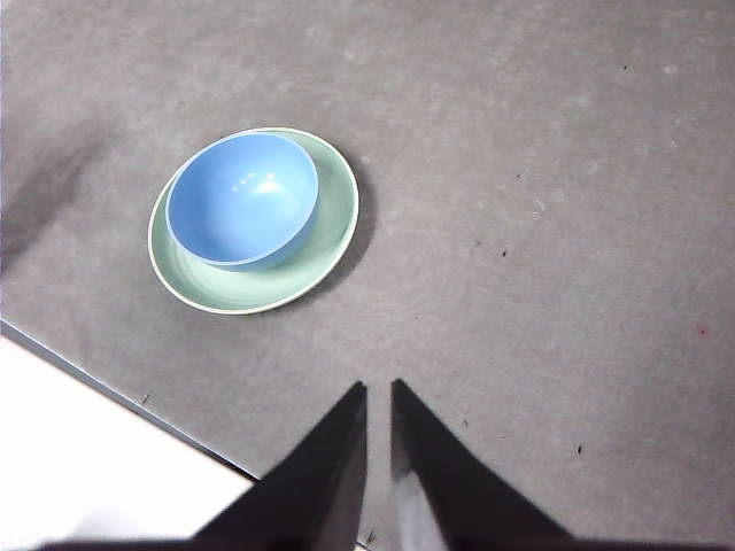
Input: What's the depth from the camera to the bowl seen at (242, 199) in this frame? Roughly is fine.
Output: roughly 49 cm
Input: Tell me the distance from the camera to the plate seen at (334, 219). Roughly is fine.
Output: roughly 47 cm
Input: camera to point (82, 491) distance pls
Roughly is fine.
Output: roughly 42 cm
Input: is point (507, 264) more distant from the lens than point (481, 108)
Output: no
